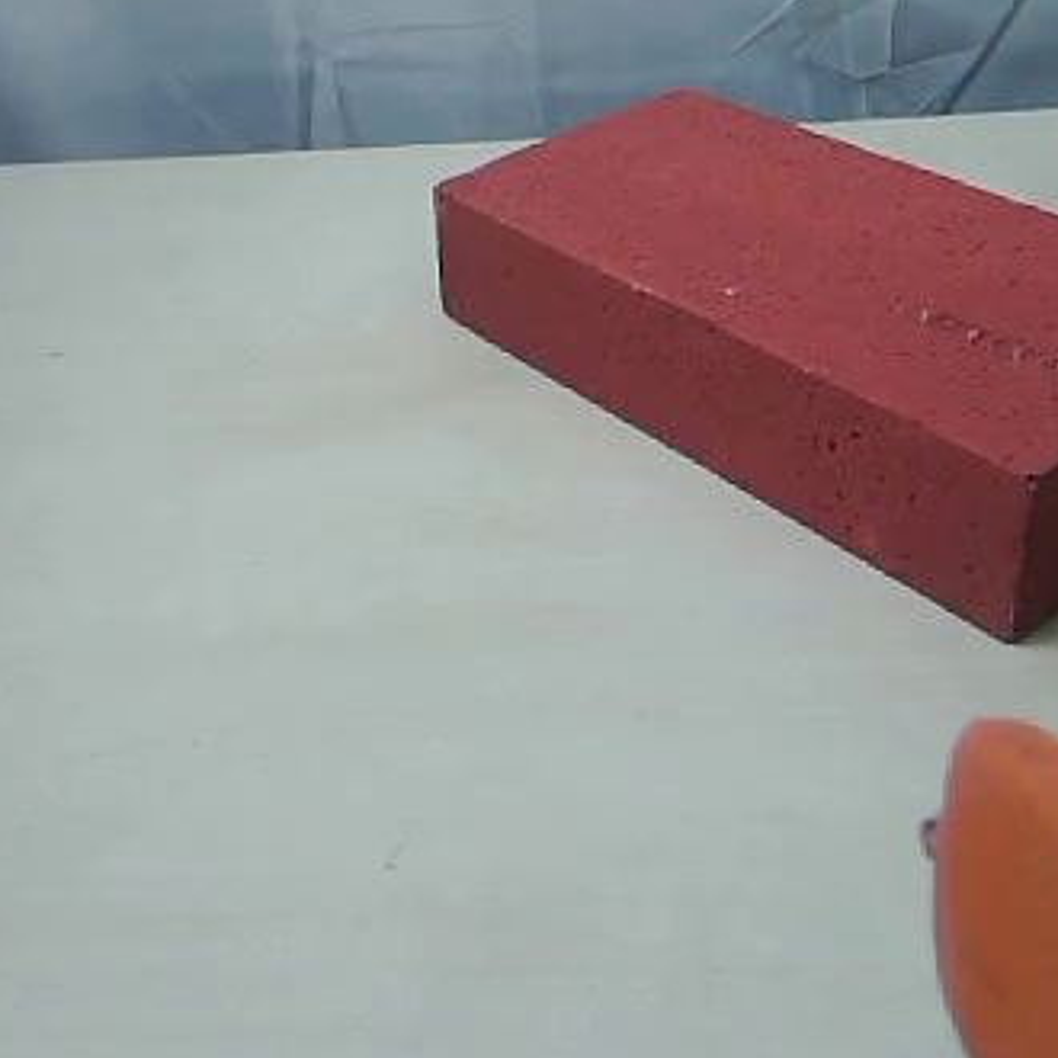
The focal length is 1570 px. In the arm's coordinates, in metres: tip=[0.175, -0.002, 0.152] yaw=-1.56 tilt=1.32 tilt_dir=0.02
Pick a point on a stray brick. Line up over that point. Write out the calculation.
Stray brick: pixel (857, 341)
Spot straight below the gripper: below the picture
Offset right in the picture: about 0.112 m
Offset up in the picture: about 0.286 m
Picture right, in the arm's axes = (cos(yaw), sin(yaw)) = (cos(-1.56), sin(-1.56)) = (0.011, -1.000)
Picture up, in the arm's axes = (-sin(yaw), cos(yaw)) = (1.000, 0.011)
Move = offset right * picture right + offset up * picture up = 0.112 * (0.011, -1.000) + 0.286 * (1.000, 0.011) = (0.287, -0.109) m
Goal = tip + move = (0.175, -0.002) + (0.287, -0.109) = (0.462, -0.111) m
Distance to move = sqrt(0.287^2 + (-0.109)^2) = 0.307 m
Lined up to begin with (within 0.02 m)? 0.307 >= 0.02, so no
